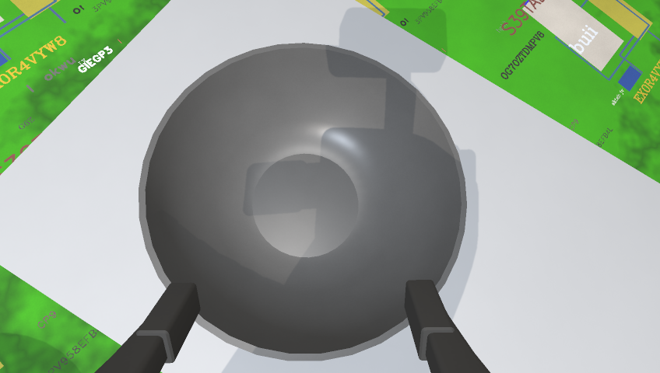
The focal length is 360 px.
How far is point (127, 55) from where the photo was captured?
235 mm

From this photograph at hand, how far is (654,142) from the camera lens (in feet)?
0.88

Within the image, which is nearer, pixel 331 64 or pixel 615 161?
pixel 331 64

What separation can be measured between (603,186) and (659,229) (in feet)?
0.16

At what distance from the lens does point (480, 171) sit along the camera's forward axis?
9.60 inches

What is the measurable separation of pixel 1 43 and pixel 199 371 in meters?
0.24

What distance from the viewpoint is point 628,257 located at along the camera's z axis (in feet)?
0.79

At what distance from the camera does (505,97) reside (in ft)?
0.86

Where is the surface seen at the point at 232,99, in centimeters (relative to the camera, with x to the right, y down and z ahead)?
(-5.5, -4.9, 20.1)

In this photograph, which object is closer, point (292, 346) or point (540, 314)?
point (292, 346)

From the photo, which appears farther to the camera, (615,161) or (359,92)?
(615,161)

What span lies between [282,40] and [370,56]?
64 millimetres

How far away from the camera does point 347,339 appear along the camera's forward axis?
164 millimetres

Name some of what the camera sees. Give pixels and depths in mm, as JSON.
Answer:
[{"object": "bowl", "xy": [302, 200], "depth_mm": 220}]

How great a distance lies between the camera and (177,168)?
0.19 meters

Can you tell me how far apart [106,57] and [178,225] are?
0.447ft

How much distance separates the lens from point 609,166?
25.7cm

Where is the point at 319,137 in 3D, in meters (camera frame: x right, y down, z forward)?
(-0.007, -0.032, 0.230)
